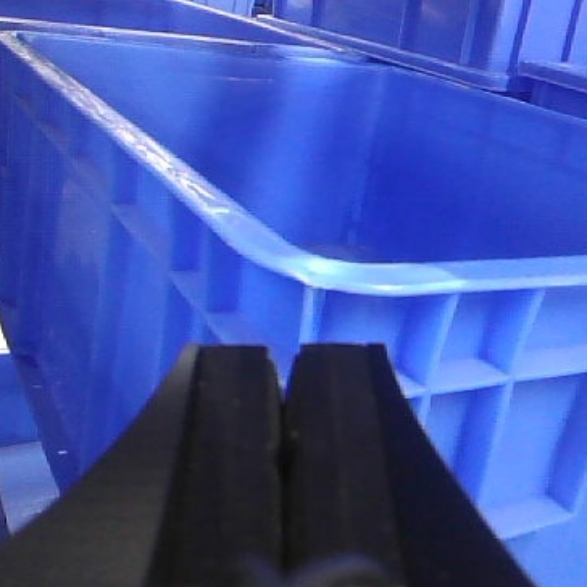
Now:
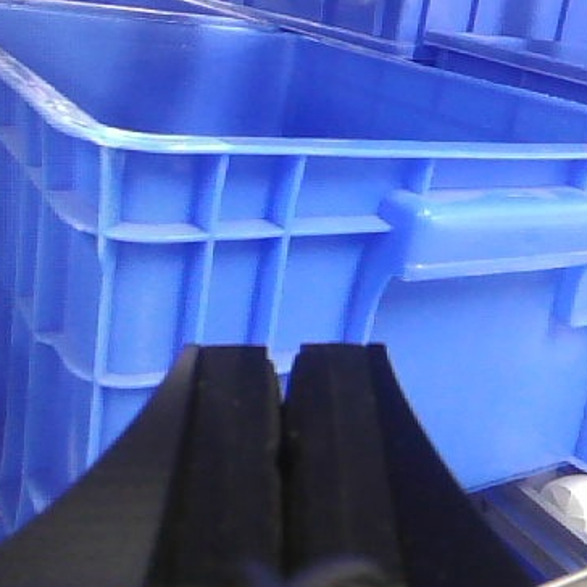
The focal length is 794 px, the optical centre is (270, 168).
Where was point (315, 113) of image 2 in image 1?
[405, 151]
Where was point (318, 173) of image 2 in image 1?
[549, 302]
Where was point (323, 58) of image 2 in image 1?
[416, 93]
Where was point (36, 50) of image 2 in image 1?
[115, 86]
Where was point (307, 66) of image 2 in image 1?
[399, 103]
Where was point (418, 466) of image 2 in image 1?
on the gripper
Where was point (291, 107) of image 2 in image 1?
[377, 143]
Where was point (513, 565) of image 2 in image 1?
on the gripper
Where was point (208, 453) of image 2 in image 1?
on the gripper
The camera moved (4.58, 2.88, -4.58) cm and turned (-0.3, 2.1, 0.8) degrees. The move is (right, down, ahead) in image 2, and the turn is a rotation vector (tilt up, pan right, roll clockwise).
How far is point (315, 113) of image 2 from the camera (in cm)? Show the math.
Match in image 1: (405, 151)
Lens distortion: small
With the camera's turn undone = (405, 151) rotated by (0.3, -2.1, -0.8) degrees = (375, 145)
Disparity in x = 375 - 315 = 60 px
Pixels from centre = 375 - 270 = 105 px
Depth = (focal length * move right - pixels from centre * move ahead) / disparity = (794 * 4.58 - 105 * (-4.58)) / 60 = (3636.52 - (-480.9)) / 60 = 4117.42 / 60 = 68.6 cm
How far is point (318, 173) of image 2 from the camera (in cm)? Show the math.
Match in image 1: (549, 302)
Lens distortion: small
With the camera's turn undone = (549, 302) rotated by (0.3, -2.1, -0.8) degrees = (518, 292)
Disparity in x = 518 - 318 = 200 px
Pixels from centre = 518 - 270 = 248 px
Depth = (focal length * move right - pixels from centre * move ahead) / disparity = (794 * 4.58 - 248 * (-4.58)) / 200 = (3636.52 - (-1135.84)) / 200 = 4772.36 / 200 = 23.9 cm
